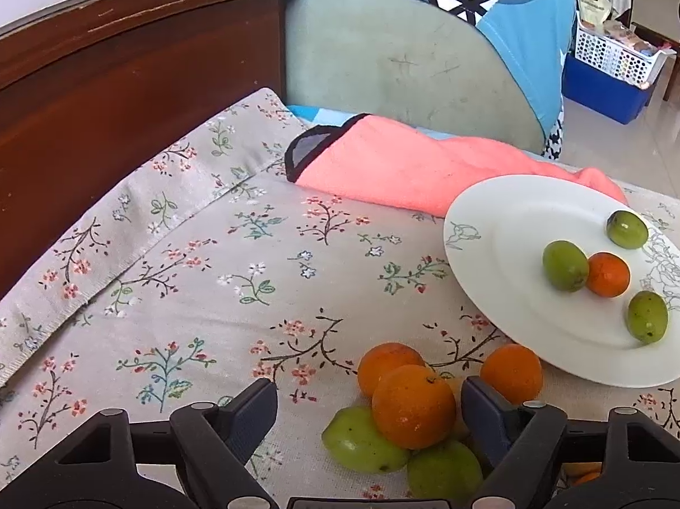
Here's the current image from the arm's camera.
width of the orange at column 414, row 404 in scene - 3.1 cm
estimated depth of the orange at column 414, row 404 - 14.8 cm
